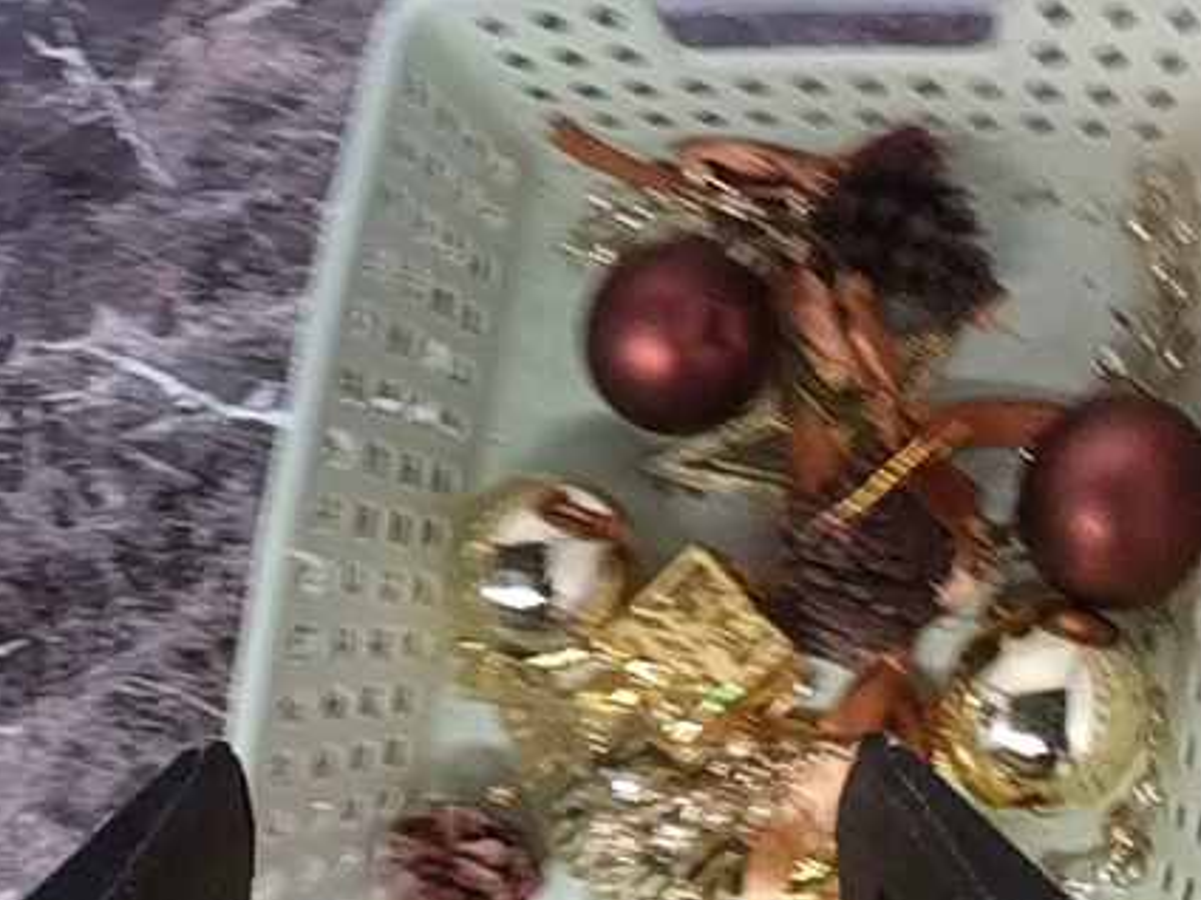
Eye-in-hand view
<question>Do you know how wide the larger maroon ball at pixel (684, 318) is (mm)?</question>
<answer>~44 mm.</answer>
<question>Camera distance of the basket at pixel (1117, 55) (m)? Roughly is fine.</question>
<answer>~0.19 m.</answer>
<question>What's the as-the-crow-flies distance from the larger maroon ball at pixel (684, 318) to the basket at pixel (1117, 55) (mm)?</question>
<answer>~119 mm.</answer>
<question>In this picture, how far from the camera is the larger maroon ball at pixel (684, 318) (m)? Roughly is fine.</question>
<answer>~0.22 m.</answer>
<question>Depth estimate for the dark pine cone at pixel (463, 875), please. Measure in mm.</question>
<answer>~211 mm.</answer>
